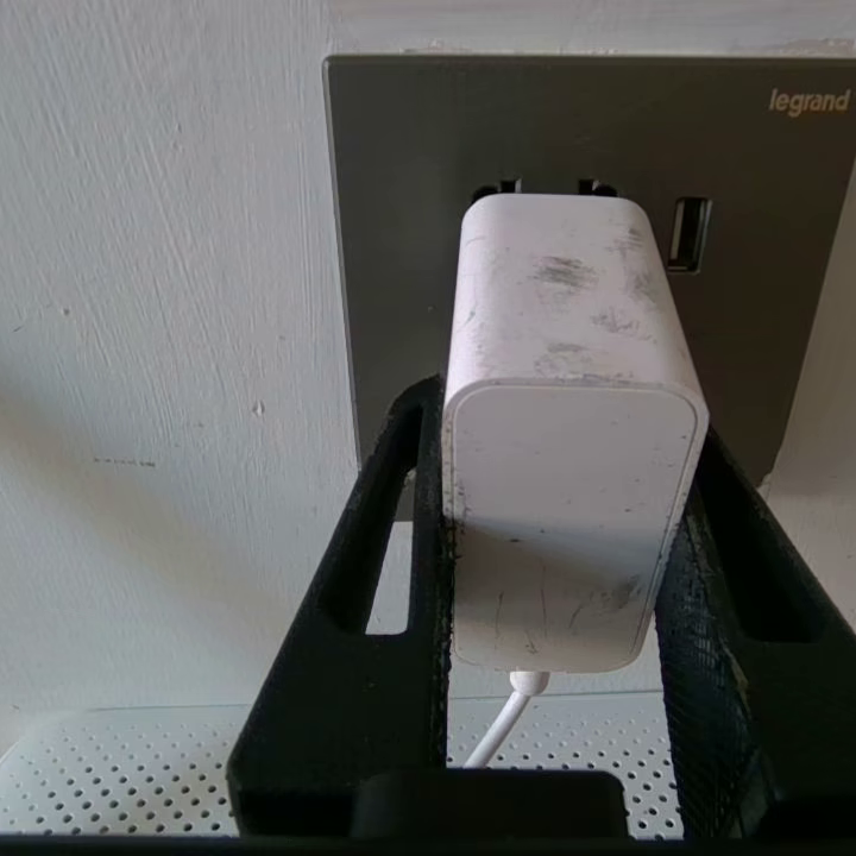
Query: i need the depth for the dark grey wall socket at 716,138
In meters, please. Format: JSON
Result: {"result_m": 0.128}
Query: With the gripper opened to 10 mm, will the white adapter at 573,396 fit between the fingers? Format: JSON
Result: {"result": false}
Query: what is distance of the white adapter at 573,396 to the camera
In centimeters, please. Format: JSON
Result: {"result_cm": 9.0}
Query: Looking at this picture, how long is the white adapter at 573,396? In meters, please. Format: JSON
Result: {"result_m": 0.074}
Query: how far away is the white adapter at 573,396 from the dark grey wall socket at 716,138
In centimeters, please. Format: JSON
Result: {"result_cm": 6.5}
